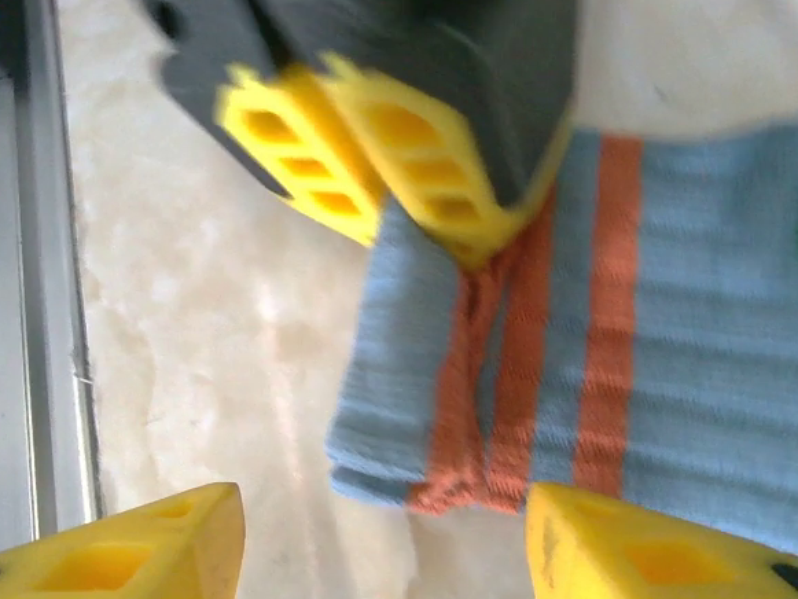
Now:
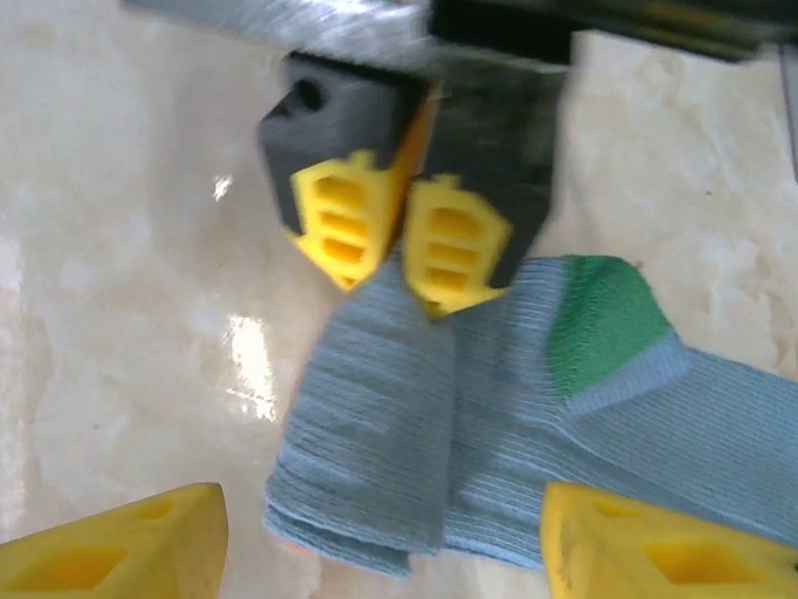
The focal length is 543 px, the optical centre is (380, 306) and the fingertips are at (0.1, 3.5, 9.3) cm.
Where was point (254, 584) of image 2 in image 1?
[350, 569]
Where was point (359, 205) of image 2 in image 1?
[295, 137]
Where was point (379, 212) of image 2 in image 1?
[317, 139]
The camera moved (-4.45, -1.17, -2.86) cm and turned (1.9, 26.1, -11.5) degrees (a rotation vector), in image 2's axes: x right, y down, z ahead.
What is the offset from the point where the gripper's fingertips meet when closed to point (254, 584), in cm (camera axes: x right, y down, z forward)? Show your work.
In image 1: (350, 569)
Lens distortion: small
With the camera's turn undone = (350, 569) rotated by (-1.9, -26.1, 11.5) degrees = (5, 598)
Disparity in x = 5 - 254 = -249 px
Pixels from centre = 5 - 380 = -375 px
Depth = (focal length · move right - pixels from centre · move ahead) / disparity = (543 · (-4.45) - (-375) · (-2.86)) / (-249) = (-2416.35 - 1072.5) / (-249) = -3488.85 / (-249) = 14.0 cm
Right of the camera = (x - centre x) · depth / focal length = (254 - 380) · 14.0 / 543 = -3.2 cm
Down from the camera = (y - centre y) · depth / focal length = (584 - 306) · 14.0 / 543 = 7.2 cm
From the fingertips = (right, down, depth) - fingertips = (-3.2, 7.2, 14.0) - (0.1, 3.5, 9.3) = (-3.3, 3.7, 4.7) cm
Between the fingers? no
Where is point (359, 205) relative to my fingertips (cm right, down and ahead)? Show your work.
In image 1: (295, 137)
Lens distortion: small
With the camera's turn undone = (295, 137) rotated by (-1.9, -26.1, 11.5) degrees = (49, 84)
Disparity in x = 49 - 359 = -310 px
Pixels from centre = 49 - 380 = -331 px
Depth = (focal length · move right - pixels from centre · move ahead) / disparity = (543 · (-4.45) - (-331) · (-2.86)) / (-310) = (-2416.35 - 946.66) / (-310) = -3363.01 / (-310) = 10.8 cm
Right of the camera = (x - centre x) · depth / focal length = (359 - 380) · 10.8 / 543 = -0.4 cm
Down from the camera = (y - centre y) · depth / focal length = (205 - 306) · 10.8 / 543 = -2.0 cm
From the fingertips = (right, down, depth) - fingertips = (-0.4, -2.0, 10.8) - (0.1, 3.5, 9.3) = (-0.5, -5.5, 1.5) cm
Between the fingers? no
